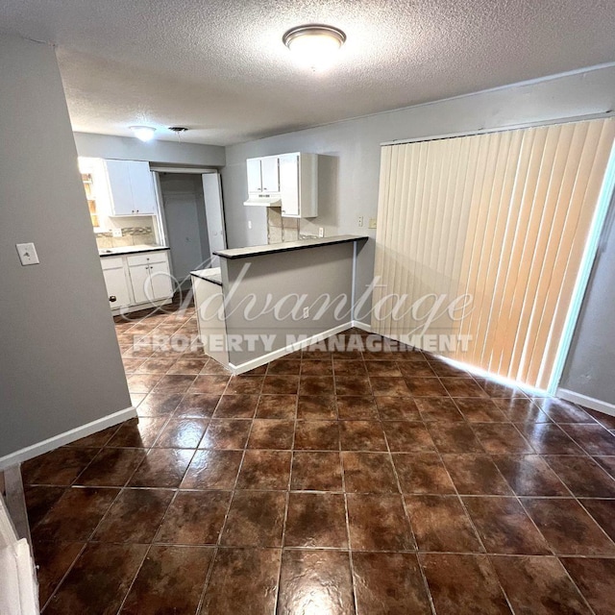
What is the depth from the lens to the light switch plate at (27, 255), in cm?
181.3
